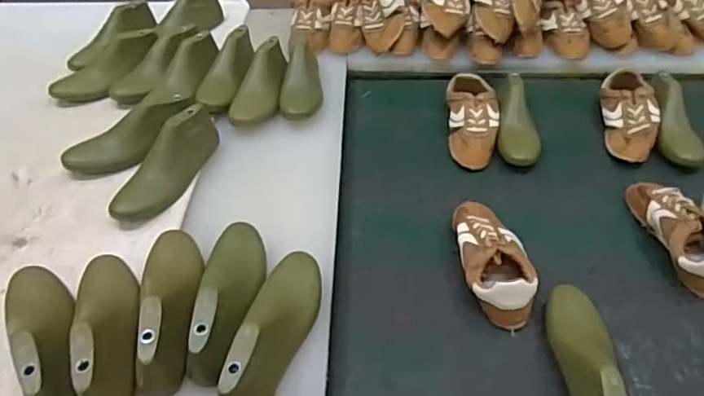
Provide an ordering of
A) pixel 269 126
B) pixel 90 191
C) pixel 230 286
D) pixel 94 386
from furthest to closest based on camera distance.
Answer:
1. pixel 269 126
2. pixel 90 191
3. pixel 230 286
4. pixel 94 386

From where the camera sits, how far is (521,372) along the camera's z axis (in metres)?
0.70

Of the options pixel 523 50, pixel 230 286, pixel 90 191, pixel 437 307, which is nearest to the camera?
pixel 230 286

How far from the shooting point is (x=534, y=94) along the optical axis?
3.683ft

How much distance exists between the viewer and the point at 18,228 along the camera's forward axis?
2.720 feet

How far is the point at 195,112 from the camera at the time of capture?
903 mm

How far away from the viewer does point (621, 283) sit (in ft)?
2.64

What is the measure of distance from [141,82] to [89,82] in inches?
3.85

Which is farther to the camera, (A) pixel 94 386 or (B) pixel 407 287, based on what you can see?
(B) pixel 407 287

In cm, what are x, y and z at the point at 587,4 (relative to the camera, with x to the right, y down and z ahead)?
(49.3, -40.5, 116.3)

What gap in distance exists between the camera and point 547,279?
82.8 centimetres

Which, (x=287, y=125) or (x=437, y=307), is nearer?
(x=437, y=307)

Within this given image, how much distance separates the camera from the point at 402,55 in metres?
1.17

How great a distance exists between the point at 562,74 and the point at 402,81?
1.098 feet

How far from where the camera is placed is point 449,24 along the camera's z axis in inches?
44.61

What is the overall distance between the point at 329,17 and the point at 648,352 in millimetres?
890

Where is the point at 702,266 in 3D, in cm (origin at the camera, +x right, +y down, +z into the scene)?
(47.4, 9.3, 75.1)

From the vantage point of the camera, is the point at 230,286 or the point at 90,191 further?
the point at 90,191

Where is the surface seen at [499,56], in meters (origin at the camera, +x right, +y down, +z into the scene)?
(0.300, -0.289, 1.134)

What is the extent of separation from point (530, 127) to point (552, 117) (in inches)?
3.84

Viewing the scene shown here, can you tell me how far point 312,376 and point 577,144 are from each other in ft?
2.20

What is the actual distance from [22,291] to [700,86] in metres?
1.27

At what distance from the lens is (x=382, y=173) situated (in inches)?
38.05
